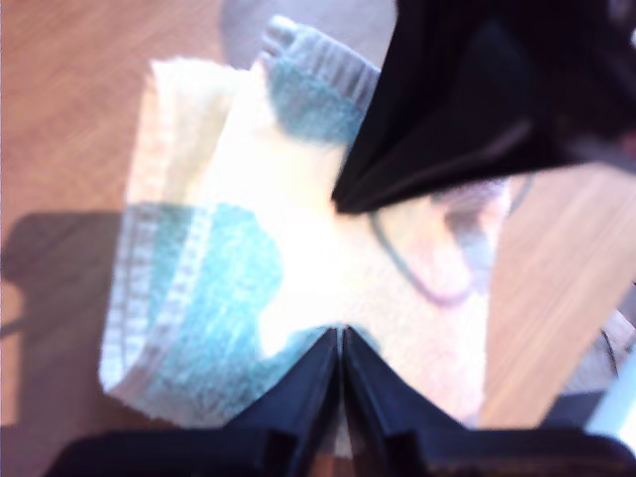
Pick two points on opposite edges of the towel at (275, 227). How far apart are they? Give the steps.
True size ≈ 12.7 cm
Opposite edges: (128, 207), (493, 257)
Size in pixels = sqrt((493 - 128)^2 + (257 - 207)^2) = 368 px
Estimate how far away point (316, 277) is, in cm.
14.3
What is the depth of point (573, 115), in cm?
8.1
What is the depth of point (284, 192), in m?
0.147
